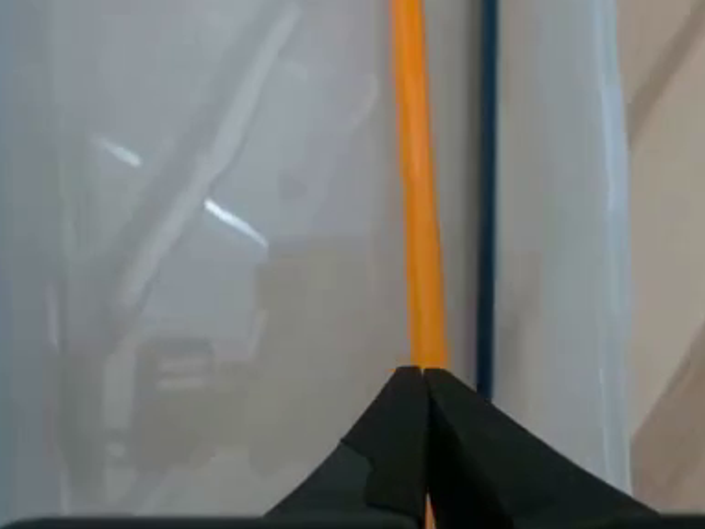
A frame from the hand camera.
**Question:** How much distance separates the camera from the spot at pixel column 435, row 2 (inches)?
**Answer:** 6.0 in

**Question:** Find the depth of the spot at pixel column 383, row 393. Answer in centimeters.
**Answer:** 9.4 cm

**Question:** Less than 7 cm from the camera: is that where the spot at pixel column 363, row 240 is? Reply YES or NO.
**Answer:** NO

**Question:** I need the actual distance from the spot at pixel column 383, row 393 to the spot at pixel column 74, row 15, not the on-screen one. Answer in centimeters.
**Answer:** 12.0 cm

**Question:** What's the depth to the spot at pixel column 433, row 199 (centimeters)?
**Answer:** 14.8 cm

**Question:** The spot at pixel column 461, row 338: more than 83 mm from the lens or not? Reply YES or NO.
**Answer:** YES

